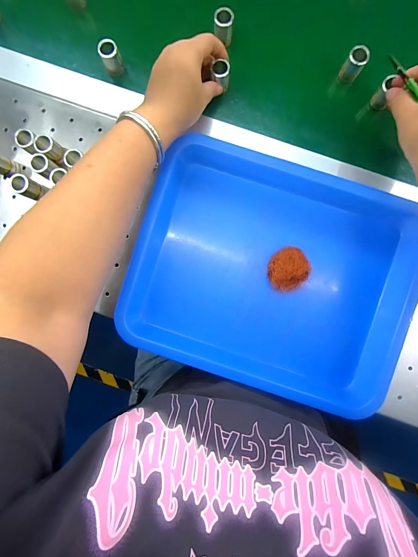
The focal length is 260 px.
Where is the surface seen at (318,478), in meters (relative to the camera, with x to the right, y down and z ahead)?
(0.082, 0.151, 0.193)

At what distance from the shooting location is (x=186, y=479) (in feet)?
0.599

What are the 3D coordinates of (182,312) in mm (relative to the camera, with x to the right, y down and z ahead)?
(-34, 44, 339)

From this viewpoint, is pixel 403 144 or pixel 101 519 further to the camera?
pixel 403 144

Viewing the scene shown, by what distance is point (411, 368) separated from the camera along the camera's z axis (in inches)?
12.61

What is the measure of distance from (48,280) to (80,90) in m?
0.991

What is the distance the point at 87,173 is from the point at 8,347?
14.5cm

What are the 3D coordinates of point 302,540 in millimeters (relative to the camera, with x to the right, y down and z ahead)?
(60, 169, 166)

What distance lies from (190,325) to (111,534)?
0.217m

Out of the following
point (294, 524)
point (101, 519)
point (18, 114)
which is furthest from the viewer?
point (18, 114)

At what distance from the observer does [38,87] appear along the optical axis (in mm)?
817

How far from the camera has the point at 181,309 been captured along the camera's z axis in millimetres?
338

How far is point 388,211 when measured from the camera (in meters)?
0.296

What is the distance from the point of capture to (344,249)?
0.327 m

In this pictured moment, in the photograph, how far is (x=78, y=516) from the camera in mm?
140

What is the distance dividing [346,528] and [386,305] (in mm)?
231

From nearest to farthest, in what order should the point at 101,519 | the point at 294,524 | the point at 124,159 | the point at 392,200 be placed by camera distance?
the point at 101,519 < the point at 294,524 < the point at 124,159 < the point at 392,200

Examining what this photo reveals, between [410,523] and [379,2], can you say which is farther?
[379,2]

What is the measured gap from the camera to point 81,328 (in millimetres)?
221

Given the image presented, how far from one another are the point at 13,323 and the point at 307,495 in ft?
0.787

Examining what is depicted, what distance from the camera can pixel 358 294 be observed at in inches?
12.89

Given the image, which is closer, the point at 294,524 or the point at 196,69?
the point at 294,524

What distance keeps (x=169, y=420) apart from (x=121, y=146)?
238 mm
